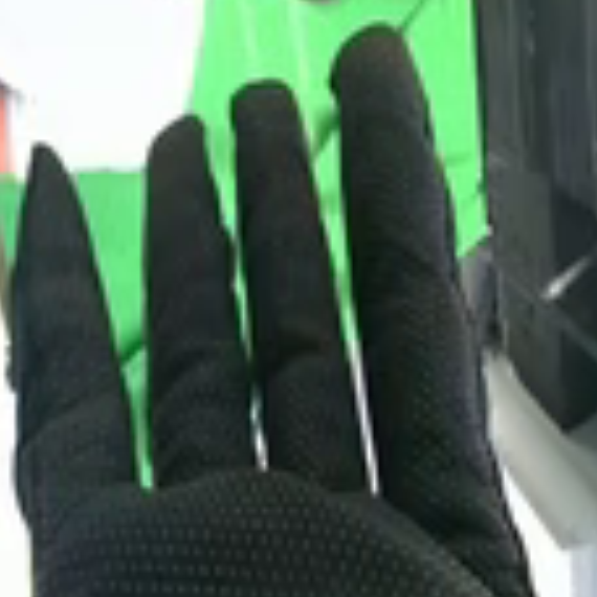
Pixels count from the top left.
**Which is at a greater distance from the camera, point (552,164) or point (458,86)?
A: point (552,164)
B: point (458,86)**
A: point (552,164)

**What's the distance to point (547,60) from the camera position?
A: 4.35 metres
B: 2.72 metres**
B: 2.72 metres

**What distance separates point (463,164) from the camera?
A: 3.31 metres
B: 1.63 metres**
B: 1.63 metres

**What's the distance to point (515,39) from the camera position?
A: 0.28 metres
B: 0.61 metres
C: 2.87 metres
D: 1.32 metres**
C: 2.87 metres

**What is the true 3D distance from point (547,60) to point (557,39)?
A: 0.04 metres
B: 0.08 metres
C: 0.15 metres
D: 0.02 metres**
B: 0.08 metres

